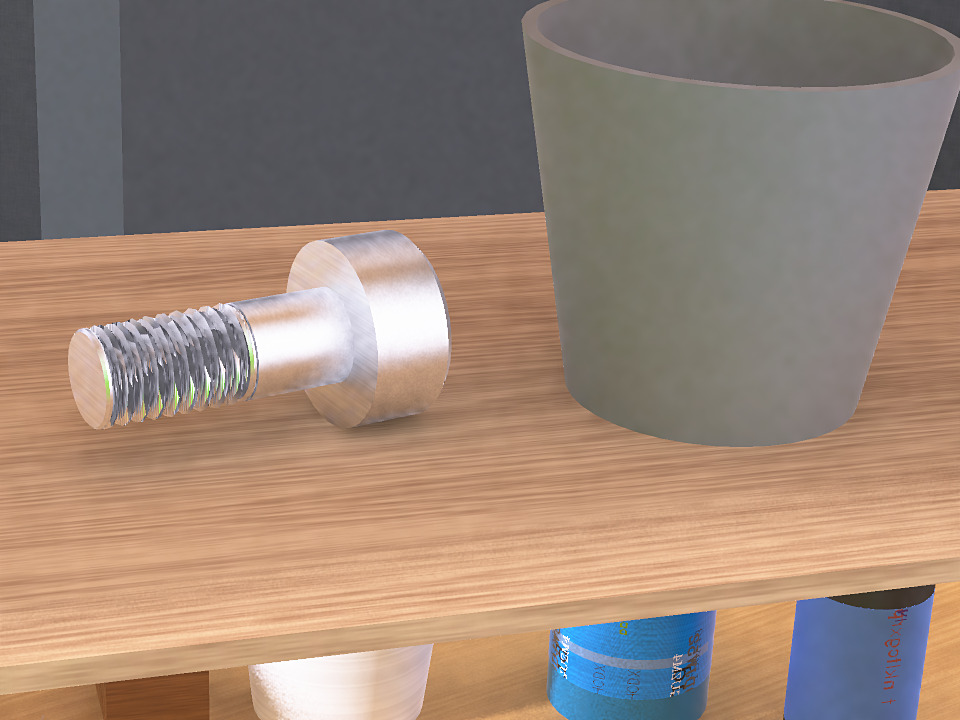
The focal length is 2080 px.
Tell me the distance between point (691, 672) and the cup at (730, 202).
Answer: Somewhere around 35.3 centimeters.
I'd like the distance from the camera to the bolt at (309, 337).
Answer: It's 40.2 centimeters away.
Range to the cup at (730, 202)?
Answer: 39.1 centimeters from the camera.
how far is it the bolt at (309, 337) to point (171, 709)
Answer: Roughly 33.4 centimeters.
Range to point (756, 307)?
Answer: It's about 40.2 centimeters away.
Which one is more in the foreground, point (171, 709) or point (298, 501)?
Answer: Point (298, 501) is closest.
